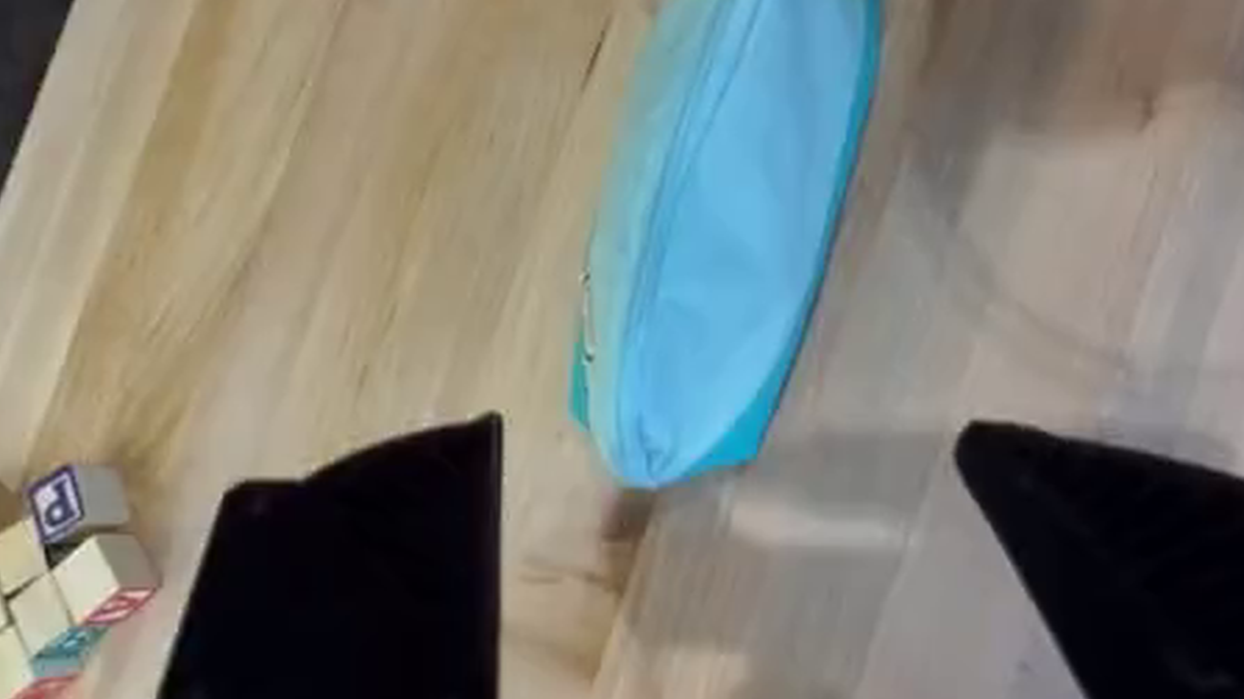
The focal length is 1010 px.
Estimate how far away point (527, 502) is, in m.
0.423
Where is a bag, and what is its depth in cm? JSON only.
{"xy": [755, 71], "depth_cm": 33.0}
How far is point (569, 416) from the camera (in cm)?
42.2
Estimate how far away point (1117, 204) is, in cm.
35.9
